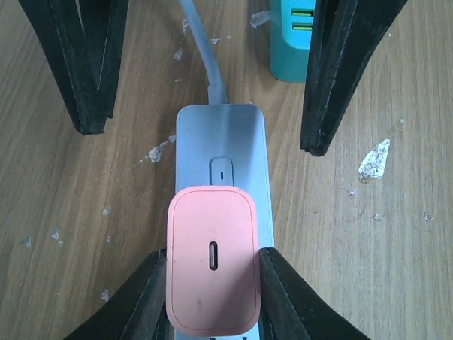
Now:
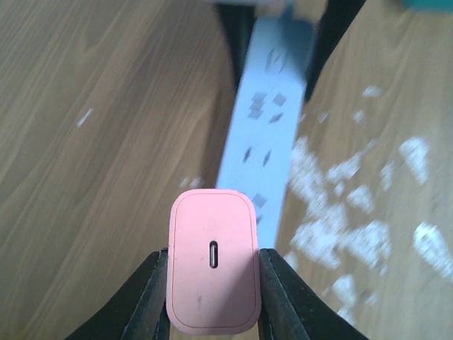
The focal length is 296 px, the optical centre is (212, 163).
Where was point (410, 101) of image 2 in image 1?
[292, 230]
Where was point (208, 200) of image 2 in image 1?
moved
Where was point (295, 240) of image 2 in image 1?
out of view
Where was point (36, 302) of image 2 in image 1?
out of view
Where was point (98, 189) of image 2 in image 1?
out of view
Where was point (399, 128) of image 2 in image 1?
hidden
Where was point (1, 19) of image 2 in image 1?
out of view
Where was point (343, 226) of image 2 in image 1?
out of view
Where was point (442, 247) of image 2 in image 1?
out of view
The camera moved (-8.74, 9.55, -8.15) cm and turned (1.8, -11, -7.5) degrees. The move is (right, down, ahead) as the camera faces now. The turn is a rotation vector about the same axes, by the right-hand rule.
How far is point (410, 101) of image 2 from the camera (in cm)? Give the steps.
In image 1: (292, 230)
Lens distortion: small
With the camera's turn undone = (292, 230) rotated by (-1.8, 11, 7.5) degrees = (347, 260)
Shift in y = 260 − 101 = 159 px
Pixels from centre = 260 − 163 = 97 px
Depth = (focal length × move down − pixels from centre × move ahead) / shift = (296 × 9.55 − 97 × (-8.15)) / 159 = (2826.8 − (-790.55)) / 159 = 3617.35 / 159 = 22.8 cm
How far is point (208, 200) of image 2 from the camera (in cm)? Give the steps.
In image 1: it moved, so can't triangulate
Depth ≈ 9.6 cm
